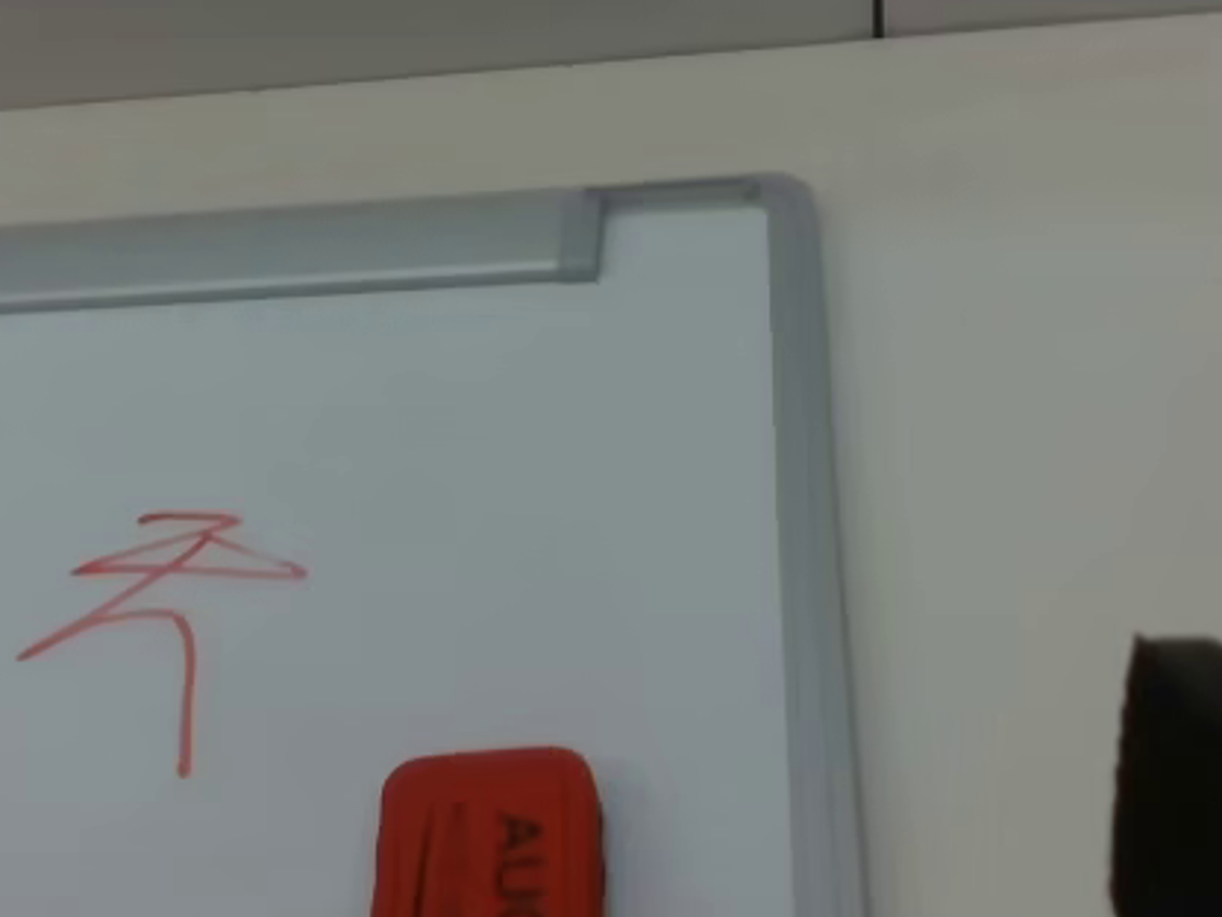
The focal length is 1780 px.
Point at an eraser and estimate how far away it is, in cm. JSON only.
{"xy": [494, 886], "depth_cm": 44.9}
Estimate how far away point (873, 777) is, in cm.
47.5
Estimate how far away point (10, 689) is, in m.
0.541
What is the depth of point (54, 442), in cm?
61.0
